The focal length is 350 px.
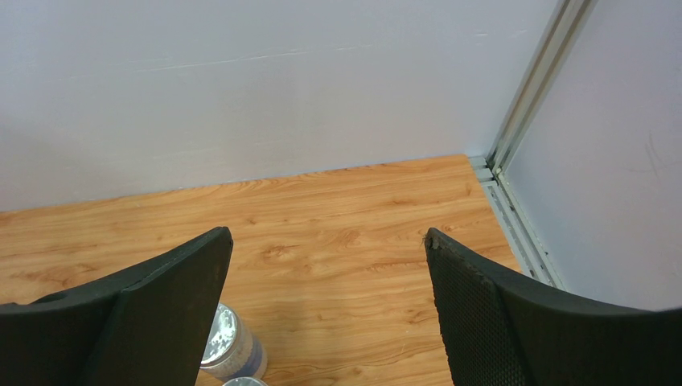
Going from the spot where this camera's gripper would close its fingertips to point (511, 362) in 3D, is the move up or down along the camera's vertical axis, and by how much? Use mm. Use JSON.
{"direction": "down", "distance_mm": 17}

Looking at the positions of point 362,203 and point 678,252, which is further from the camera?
point 362,203

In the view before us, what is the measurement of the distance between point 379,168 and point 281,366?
14.11 inches

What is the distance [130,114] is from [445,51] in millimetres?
449

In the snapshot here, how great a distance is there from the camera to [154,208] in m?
0.594

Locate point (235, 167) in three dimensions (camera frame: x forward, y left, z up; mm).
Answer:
(595, 177, 39)

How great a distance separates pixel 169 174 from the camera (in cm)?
58.5

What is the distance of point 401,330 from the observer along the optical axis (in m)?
0.461

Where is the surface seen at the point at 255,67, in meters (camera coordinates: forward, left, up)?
(0.454, 0.109, 0.162)

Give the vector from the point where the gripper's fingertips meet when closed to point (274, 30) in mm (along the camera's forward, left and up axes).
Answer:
(269, 71, 214)

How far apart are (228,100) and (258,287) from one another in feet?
0.894

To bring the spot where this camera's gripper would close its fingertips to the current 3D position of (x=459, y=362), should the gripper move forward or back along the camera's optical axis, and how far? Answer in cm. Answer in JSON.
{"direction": "back", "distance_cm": 4.4}

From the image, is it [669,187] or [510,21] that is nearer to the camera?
[669,187]

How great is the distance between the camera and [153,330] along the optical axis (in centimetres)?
9.1

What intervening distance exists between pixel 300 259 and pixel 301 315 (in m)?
0.085

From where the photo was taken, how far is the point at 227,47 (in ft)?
1.401

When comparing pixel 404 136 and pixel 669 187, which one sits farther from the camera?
pixel 404 136

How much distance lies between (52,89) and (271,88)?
27.7 cm

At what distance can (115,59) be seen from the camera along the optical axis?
420 millimetres

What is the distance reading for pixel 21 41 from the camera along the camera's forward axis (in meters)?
0.389

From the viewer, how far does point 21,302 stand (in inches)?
19.69

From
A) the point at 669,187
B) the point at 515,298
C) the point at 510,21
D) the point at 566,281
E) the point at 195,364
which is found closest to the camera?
the point at 515,298

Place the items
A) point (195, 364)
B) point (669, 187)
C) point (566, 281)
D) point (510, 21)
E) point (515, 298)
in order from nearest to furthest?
point (515, 298) < point (195, 364) < point (669, 187) < point (510, 21) < point (566, 281)

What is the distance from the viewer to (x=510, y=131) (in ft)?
1.941

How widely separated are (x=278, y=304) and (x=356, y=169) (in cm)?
27.4

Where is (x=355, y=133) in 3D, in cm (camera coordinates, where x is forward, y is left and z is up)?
(57.0, -2.8, 9.5)

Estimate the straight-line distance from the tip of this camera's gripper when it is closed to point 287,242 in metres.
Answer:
0.410
